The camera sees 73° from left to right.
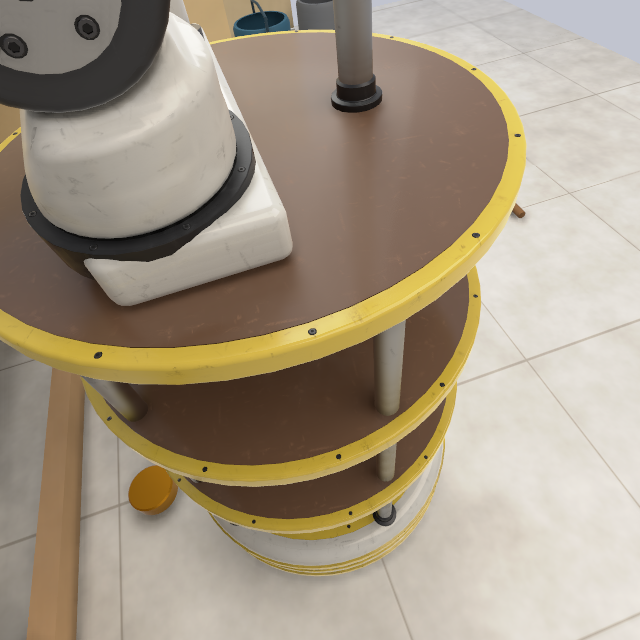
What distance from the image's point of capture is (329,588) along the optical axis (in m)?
0.959

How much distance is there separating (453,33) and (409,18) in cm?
43.4

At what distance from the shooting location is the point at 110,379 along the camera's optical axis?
299mm

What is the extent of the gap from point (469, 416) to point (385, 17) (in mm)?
3112

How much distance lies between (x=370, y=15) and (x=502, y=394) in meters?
1.048

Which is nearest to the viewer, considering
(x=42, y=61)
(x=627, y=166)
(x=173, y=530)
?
(x=42, y=61)

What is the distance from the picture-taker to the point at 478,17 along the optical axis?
2.906 meters

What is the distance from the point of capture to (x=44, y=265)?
353 mm

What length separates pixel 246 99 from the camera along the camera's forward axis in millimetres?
501

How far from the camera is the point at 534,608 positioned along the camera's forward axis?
897mm

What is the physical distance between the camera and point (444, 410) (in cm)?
72.0

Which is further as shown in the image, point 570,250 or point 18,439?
point 570,250

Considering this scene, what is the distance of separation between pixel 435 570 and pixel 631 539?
0.441 metres

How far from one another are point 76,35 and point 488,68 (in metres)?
2.798

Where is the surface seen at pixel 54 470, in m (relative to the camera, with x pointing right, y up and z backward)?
(-0.693, -0.393, -1.119)

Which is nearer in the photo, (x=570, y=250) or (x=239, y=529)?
(x=239, y=529)

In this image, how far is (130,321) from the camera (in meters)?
0.304

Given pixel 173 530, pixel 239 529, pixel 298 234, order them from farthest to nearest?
pixel 173 530 > pixel 239 529 > pixel 298 234

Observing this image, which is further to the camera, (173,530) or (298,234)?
(173,530)

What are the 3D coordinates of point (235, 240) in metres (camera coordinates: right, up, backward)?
(-0.057, 0.054, -0.292)

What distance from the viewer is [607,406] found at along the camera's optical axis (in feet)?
3.764

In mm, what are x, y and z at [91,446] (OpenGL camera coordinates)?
(-660, -366, -1239)

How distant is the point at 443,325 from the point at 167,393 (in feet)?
1.168
